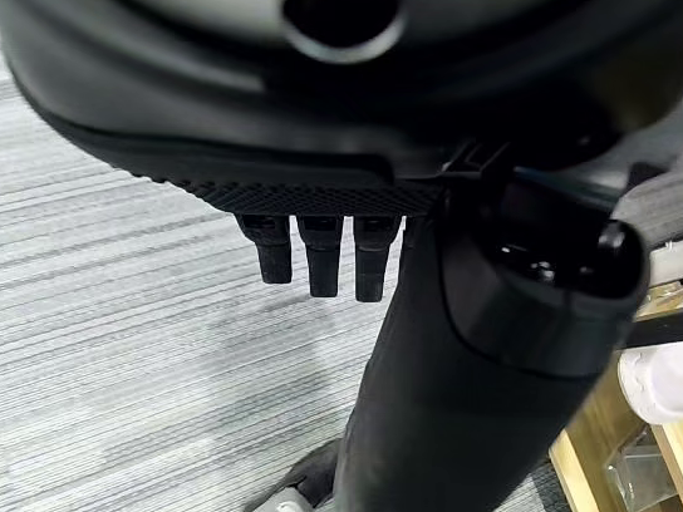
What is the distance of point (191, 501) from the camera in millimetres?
486

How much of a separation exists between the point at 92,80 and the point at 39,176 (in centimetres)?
65.4

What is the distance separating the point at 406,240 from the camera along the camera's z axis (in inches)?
3.70

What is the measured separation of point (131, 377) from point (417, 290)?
1.831 ft

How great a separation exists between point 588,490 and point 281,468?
1.334 feet

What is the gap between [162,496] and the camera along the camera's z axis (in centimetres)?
48.3

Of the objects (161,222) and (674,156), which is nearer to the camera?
(674,156)

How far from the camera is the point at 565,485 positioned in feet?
1.57

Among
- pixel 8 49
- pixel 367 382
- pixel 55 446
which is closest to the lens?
pixel 8 49

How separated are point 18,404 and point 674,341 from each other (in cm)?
71.1

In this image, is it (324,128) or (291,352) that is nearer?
(324,128)

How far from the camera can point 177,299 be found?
54.8cm

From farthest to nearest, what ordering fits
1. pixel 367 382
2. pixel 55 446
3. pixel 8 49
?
1. pixel 55 446
2. pixel 367 382
3. pixel 8 49

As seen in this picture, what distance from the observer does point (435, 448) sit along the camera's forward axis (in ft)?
0.23

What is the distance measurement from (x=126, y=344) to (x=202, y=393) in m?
0.12

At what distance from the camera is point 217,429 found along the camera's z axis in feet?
1.68

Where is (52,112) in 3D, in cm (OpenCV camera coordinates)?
(-4.2, -2.1, 5.8)

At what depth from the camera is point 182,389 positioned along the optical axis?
518 millimetres

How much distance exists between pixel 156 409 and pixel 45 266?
0.812 feet

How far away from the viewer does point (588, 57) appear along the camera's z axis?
0.146 feet

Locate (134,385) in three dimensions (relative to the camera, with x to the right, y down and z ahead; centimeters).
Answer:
(-27.6, 17.5, 51.1)

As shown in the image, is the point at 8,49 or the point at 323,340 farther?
the point at 323,340

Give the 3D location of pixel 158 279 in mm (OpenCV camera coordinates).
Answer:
(-260, 34, 551)
